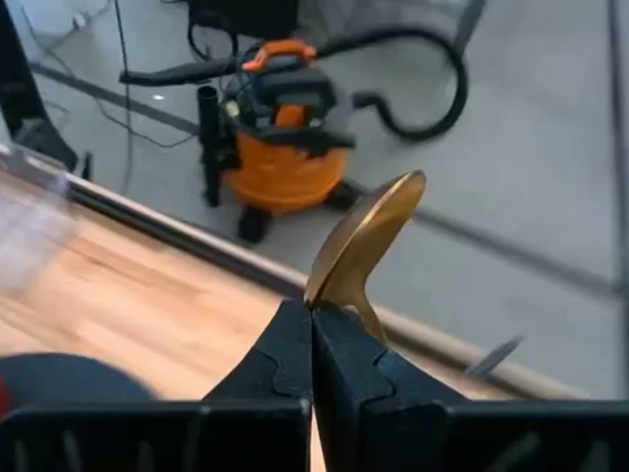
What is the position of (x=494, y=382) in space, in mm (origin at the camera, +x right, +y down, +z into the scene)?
(207, 170, 513)

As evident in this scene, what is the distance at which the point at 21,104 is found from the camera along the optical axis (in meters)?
1.392

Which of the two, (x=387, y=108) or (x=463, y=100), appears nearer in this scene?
(x=387, y=108)

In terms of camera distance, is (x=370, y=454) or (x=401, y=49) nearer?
(x=370, y=454)

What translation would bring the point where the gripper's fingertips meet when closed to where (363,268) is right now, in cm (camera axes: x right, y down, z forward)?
(1.4, -1.1, 1.0)

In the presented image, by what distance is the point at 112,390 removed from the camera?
0.436m

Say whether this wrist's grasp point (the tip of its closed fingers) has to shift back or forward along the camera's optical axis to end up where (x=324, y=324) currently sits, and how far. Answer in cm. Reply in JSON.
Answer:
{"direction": "back", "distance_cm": 2.0}

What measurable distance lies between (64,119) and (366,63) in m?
1.578

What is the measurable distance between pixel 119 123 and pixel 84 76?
0.444 meters

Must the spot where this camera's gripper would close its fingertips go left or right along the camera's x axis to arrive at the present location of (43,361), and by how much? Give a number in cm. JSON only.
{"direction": "left", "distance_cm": 29.9}

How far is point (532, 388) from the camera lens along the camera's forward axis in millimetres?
505

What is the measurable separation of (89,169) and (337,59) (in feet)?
4.718

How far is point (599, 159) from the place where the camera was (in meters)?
2.224

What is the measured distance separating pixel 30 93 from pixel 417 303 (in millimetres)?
1544

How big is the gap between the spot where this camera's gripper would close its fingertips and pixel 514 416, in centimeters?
7.4

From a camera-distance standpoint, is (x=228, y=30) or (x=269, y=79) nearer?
(x=269, y=79)

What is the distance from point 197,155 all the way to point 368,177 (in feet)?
2.463

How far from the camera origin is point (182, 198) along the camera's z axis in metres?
1.666

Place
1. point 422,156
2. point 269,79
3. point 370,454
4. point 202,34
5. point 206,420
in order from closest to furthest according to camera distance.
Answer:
point 206,420
point 370,454
point 269,79
point 422,156
point 202,34

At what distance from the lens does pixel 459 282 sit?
5.365 feet

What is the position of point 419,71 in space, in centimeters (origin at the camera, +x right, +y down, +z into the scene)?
(57.3, -90.4, 241.0)

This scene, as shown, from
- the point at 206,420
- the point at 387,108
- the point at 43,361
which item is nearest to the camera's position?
the point at 206,420

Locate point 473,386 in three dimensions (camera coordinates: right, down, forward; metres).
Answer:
(0.185, 0.176, 0.515)

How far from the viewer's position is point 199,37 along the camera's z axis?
2295 millimetres

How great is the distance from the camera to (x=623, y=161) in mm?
2237

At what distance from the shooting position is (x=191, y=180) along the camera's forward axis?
68.28 inches

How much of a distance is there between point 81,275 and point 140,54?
2.119 metres
